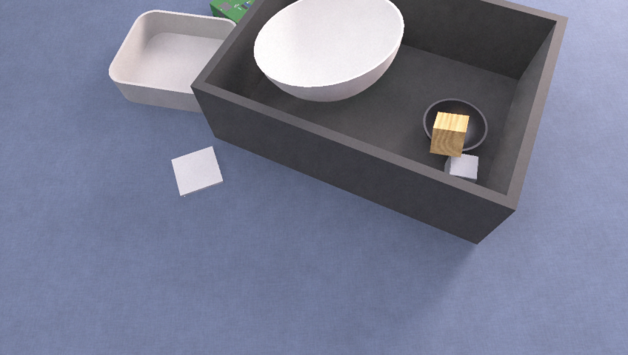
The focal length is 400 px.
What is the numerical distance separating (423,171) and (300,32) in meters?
0.288

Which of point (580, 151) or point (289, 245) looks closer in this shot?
point (289, 245)

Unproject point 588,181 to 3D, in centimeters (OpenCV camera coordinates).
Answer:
(37.8, 0.6, 54.6)

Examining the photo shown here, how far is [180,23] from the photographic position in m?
0.672

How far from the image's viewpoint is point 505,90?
0.616 metres

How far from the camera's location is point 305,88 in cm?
45.7

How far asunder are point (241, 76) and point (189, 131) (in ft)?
0.389

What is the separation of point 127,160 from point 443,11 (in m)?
0.516

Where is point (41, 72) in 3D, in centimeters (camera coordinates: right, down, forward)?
(-46.3, -17.8, 67.1)

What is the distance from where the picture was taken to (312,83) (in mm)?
554

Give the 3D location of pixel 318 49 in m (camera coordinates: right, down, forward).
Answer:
(0.007, -0.189, 0.583)

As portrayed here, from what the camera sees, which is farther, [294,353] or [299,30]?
[299,30]

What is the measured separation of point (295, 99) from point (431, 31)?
0.238 metres

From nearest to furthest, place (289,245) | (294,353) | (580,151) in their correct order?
(294,353) → (289,245) → (580,151)

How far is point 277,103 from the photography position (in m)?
0.621

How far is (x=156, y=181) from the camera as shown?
571 mm

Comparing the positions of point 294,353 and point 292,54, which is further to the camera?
point 292,54

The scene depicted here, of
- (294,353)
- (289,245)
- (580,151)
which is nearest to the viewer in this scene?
(294,353)

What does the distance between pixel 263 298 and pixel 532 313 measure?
0.324m

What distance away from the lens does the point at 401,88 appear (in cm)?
62.5

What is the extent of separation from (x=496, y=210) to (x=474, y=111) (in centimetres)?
20.1

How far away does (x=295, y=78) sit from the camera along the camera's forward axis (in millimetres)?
559

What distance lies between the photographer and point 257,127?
508 millimetres
